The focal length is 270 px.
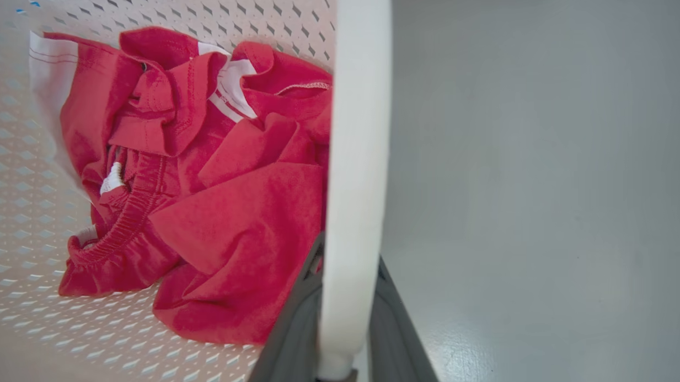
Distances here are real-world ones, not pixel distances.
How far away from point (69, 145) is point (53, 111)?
2.4 cm

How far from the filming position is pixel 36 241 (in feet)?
0.582

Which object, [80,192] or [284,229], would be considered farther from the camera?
[80,192]

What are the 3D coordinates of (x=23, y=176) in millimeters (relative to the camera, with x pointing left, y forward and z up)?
(211, 176, 11)

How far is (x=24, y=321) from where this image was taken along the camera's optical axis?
147 mm

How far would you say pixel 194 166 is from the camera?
0.175m

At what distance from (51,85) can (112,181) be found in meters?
0.075

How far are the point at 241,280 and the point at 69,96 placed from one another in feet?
0.574

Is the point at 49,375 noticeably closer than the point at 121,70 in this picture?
Yes

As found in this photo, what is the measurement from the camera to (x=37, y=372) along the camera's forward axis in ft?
0.395

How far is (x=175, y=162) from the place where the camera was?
184mm

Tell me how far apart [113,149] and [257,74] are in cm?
11.1

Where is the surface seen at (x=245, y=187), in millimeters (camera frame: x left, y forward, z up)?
(47, 138, 1)

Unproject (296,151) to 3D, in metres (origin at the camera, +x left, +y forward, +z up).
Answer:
(0.023, 0.149, 0.020)

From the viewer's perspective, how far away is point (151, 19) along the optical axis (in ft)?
0.532

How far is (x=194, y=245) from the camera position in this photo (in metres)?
0.147

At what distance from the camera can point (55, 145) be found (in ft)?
0.620

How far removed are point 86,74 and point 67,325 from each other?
0.158m

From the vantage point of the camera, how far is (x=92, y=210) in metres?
0.203

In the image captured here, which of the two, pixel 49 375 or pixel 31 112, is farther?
pixel 31 112

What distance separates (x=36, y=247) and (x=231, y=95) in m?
0.169
